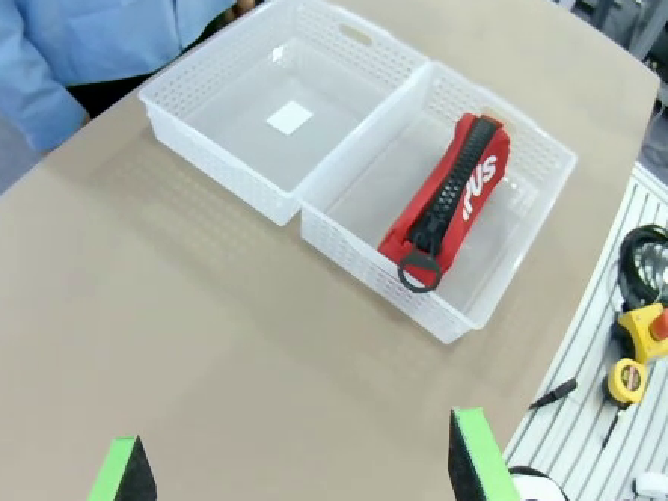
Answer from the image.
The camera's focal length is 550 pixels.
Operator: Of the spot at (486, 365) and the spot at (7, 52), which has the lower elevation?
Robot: the spot at (486, 365)
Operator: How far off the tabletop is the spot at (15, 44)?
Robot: about 10.7 cm
